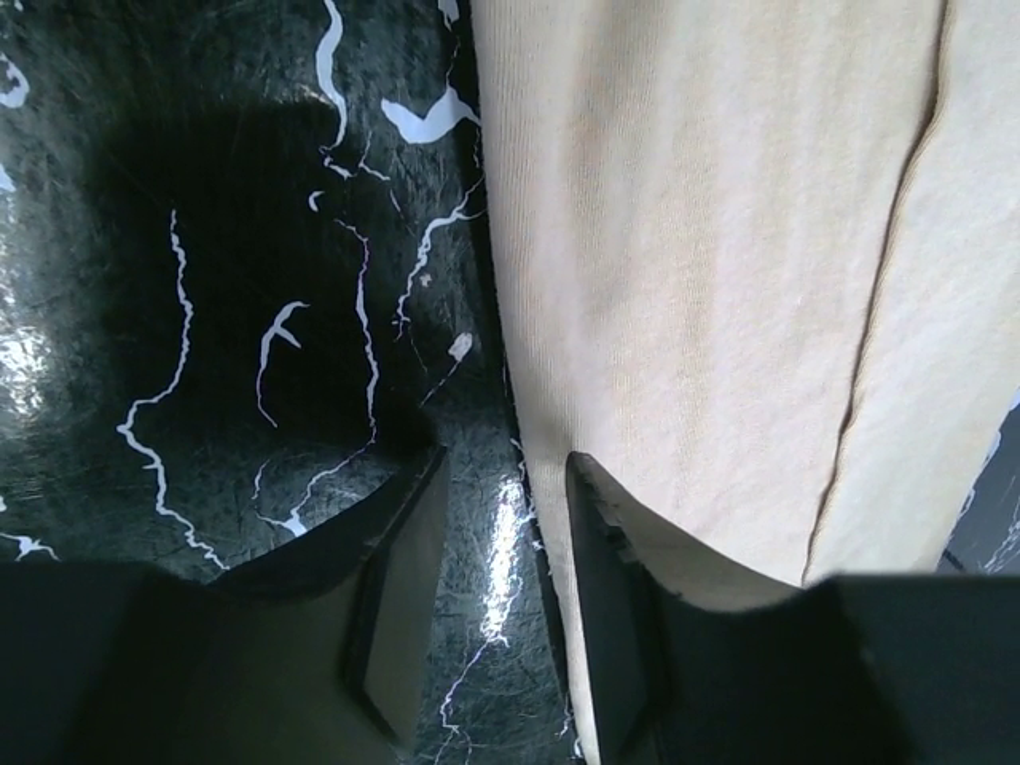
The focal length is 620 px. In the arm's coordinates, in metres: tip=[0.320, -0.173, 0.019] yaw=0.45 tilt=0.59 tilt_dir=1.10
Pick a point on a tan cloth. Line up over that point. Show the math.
Tan cloth: pixel (753, 200)
Where the gripper would land: (485, 445)
Gap right in the picture ≈ 0.069 m
Gap up in the picture ≈ 0.057 m
Picture right, in the arm's axes = (cos(yaw), sin(yaw)) = (cos(0.45), sin(0.45)) = (0.900, 0.435)
Picture up, in the arm's axes = (-sin(yaw), cos(yaw)) = (-0.435, 0.900)
Move = gap right * picture right + gap up * picture up = 0.069 * (0.900, 0.435) + 0.057 * (-0.435, 0.900) = (0.037, 0.081) m
Goal = tip + move = (0.320, -0.173) + (0.037, 0.081) = (0.357, -0.092) m
Distance to move = sqrt(0.037^2 + 0.081^2) = 0.089 m
Lined up to begin with (within 0.02 m)? 0.089 >= 0.02, so no
